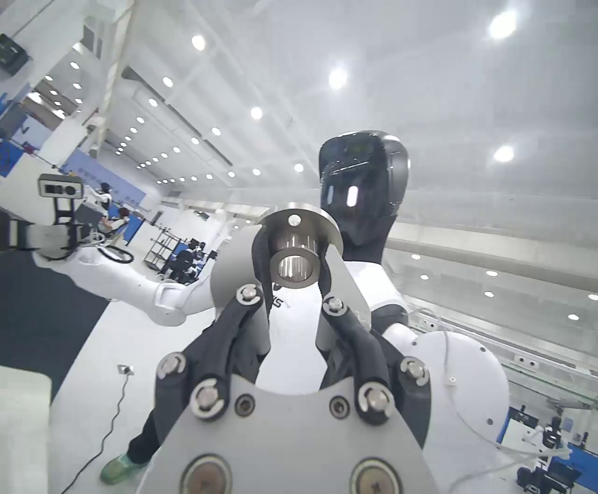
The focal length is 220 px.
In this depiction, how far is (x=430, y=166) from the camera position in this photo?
5650 mm

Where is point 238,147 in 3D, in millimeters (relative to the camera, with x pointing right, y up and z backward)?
(-1887, 3662, -7863)

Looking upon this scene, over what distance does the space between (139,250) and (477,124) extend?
29.505 ft

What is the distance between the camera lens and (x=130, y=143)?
8592 millimetres

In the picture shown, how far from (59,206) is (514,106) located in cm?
634.6

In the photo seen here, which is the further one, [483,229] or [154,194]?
[154,194]

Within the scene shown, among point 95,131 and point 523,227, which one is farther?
point 95,131

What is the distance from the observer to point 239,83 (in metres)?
5.917

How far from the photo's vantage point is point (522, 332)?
6858mm

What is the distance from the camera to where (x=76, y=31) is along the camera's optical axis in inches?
179.10

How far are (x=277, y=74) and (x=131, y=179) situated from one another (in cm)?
670.4

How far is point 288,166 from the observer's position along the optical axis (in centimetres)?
766.7

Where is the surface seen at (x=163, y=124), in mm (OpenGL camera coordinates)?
(-4637, 4563, -7839)

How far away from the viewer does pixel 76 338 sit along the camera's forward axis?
3.251ft

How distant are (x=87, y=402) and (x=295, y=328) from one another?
1851 mm

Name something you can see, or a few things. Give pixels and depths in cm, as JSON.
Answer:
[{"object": "round metal flanged hub", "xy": [299, 238], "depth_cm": 12.5}]

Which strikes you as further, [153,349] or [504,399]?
[153,349]

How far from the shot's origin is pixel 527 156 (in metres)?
4.354
